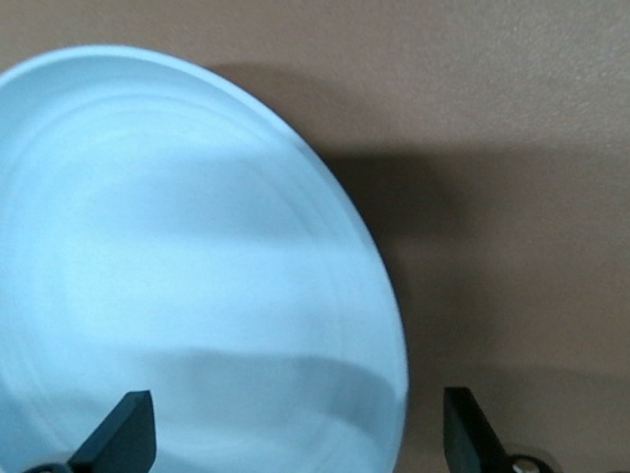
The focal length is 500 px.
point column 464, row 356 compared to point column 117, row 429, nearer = point column 117, row 429
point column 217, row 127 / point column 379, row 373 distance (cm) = 10
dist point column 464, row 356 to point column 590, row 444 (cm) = 5
